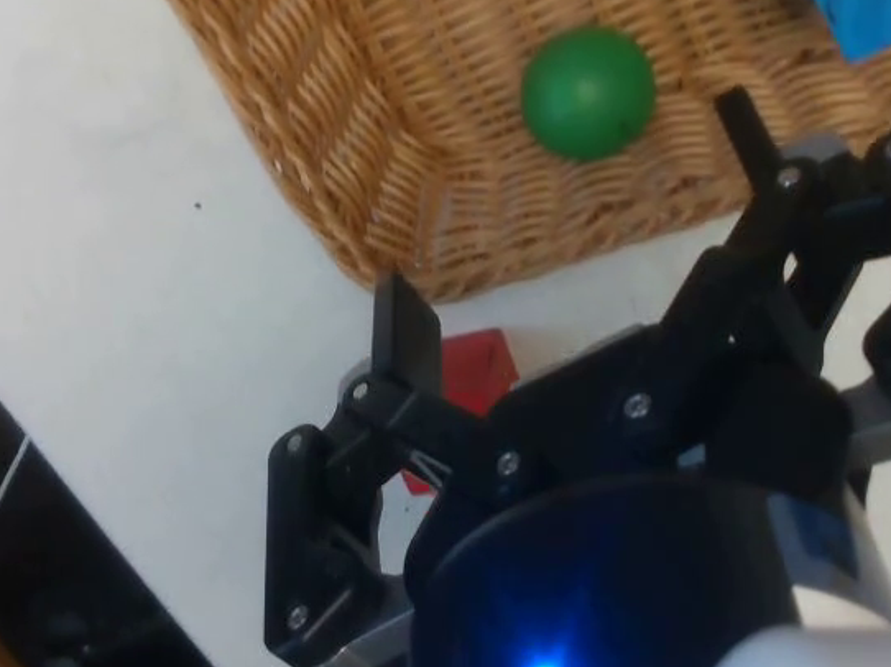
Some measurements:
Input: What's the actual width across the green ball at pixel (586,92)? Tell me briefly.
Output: Around 4.3 centimetres, I'd say.
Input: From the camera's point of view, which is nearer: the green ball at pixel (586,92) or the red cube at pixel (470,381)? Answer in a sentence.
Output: The green ball is nearer.
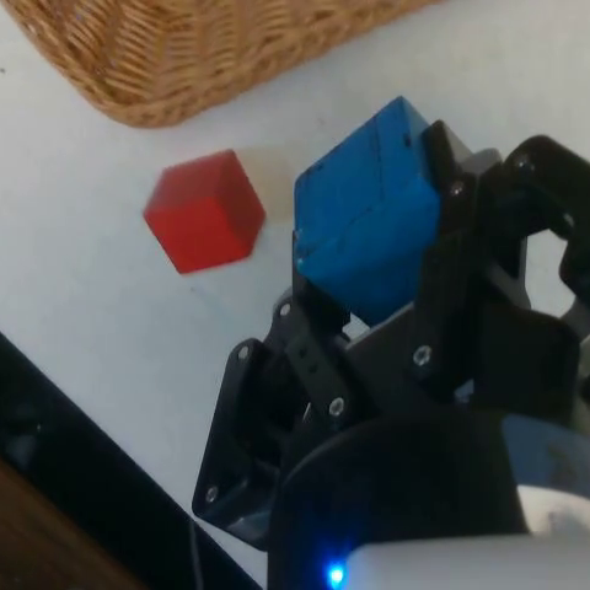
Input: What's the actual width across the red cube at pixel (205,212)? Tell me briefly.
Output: Around 6.7 centimetres, I'd say.
